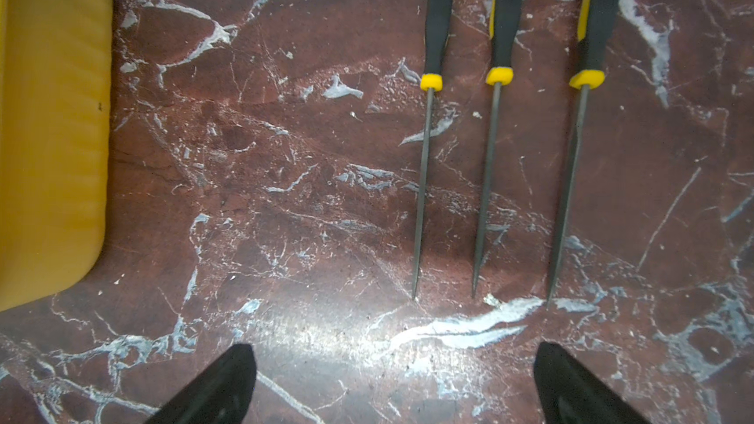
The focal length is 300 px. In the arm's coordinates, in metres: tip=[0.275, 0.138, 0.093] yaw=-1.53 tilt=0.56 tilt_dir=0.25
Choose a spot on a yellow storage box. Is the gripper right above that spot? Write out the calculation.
Yellow storage box: pixel (50, 5)
Where the gripper would land: (412, 292)
Gap right in the image ≈ -0.201 m
Gap up in the image ≈ 0.151 m
Image right, in the arm's axes = (cos(yaw), sin(yaw)) = (cos(-1.53), sin(-1.53)) = (0.041, -0.999)
Image up, in the arm's axes = (-sin(yaw), cos(yaw)) = (0.999, 0.041)
Move = gap right * image right + gap up * image up = -0.201 * (0.041, -0.999) + 0.151 * (0.999, 0.041) = (0.143, 0.207) m
New position = tip + move = (0.275, 0.138) + (0.143, 0.207) = (0.418, 0.345) m
Length of the move = sqrt(0.143^2 + 0.207^2) = 0.252 m
Lined up (within 0.02 m)? 0.252 >= 0.02, so no
